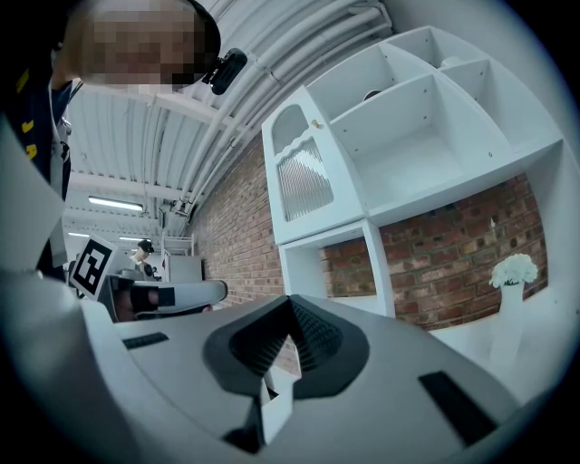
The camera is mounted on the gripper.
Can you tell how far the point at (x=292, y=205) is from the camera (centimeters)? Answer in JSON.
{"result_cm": 43.5}
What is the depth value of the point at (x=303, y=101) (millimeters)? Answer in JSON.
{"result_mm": 431}
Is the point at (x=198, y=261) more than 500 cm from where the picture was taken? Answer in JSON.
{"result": false}
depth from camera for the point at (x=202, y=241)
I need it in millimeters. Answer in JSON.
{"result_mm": 2163}
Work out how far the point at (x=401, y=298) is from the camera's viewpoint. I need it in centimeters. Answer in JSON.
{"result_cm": 43.2}
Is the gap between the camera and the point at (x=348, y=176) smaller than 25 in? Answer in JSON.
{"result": true}
